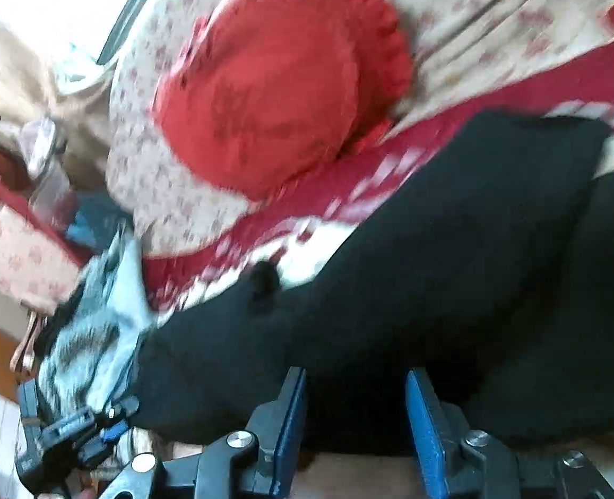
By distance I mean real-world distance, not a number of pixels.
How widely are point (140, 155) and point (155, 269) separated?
0.360 m

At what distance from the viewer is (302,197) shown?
1.205ft

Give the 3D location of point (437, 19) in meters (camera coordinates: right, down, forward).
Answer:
(0.152, -0.308, 0.325)

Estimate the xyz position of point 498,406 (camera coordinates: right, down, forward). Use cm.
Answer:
(7.1, 5.8, 9.7)

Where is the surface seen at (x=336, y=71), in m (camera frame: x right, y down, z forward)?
(0.029, -0.218, 0.355)

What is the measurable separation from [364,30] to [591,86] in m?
0.268

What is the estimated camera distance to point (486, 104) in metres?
0.226

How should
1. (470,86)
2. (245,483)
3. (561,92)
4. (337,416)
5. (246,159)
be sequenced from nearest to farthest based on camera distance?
(245,483) < (337,416) < (561,92) < (470,86) < (246,159)

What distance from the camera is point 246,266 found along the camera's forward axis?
358mm

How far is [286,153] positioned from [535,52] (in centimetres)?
36.6

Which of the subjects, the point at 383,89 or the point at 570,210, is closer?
the point at 570,210

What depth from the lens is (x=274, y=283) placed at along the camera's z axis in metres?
0.266

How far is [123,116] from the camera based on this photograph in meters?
0.735

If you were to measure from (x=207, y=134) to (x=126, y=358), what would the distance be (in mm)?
438

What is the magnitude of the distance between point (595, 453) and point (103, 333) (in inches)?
28.01

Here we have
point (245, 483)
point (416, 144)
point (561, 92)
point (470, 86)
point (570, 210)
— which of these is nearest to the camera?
point (245, 483)

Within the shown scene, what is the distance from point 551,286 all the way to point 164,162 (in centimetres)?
82.1

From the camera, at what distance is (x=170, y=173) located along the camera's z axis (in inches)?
29.30

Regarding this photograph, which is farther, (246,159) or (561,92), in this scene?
(246,159)

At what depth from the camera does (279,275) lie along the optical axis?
0.285m

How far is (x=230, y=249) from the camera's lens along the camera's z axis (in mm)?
445

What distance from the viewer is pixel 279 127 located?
16.48 inches

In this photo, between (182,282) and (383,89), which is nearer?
(383,89)
